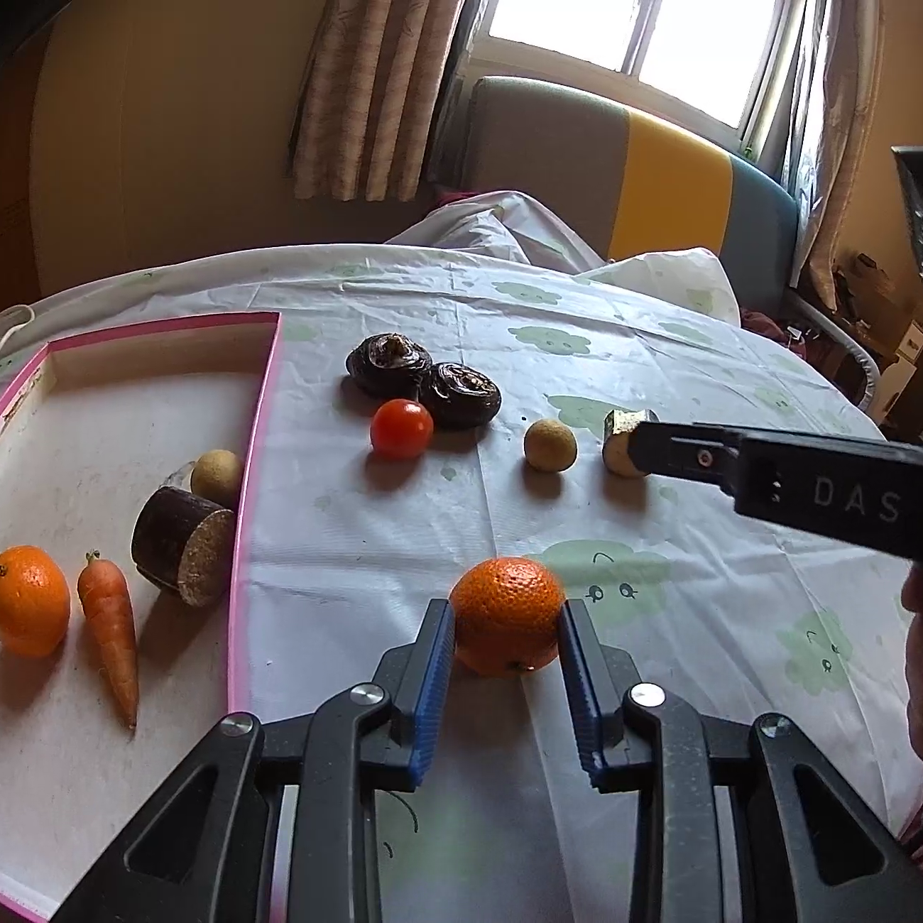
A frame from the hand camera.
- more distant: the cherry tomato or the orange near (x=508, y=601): cherry tomato
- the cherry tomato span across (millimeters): 28
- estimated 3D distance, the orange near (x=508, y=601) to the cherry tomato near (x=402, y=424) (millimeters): 105
